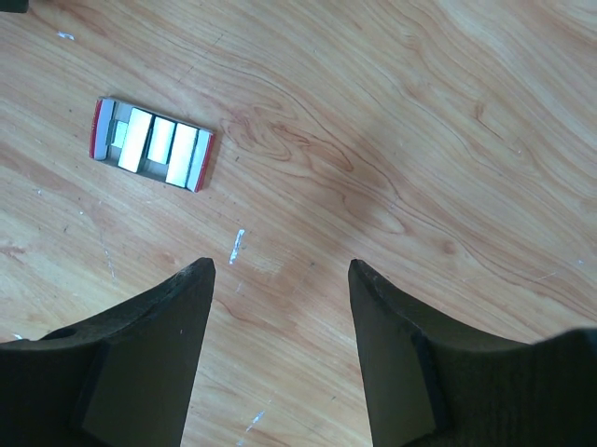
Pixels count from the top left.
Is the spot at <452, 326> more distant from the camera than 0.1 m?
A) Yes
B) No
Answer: B
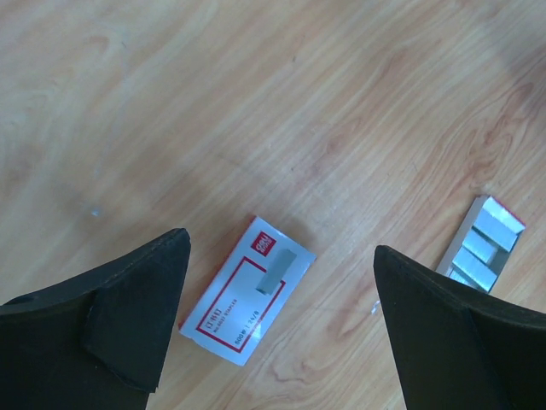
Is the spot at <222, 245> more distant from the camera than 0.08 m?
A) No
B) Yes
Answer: B
